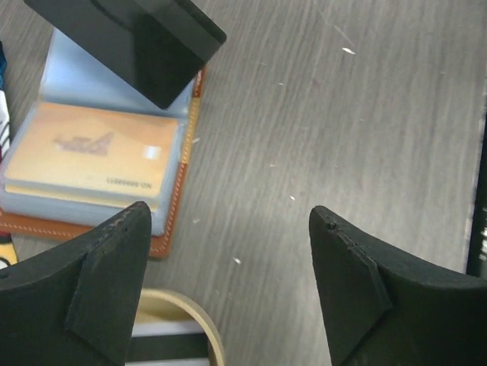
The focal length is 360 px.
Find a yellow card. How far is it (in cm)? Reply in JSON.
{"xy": [92, 149], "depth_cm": 20.1}
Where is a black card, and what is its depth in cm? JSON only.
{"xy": [117, 8], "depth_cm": 17.0}
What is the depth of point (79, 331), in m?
0.080
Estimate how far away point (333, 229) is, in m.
0.113
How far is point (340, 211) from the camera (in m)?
0.214
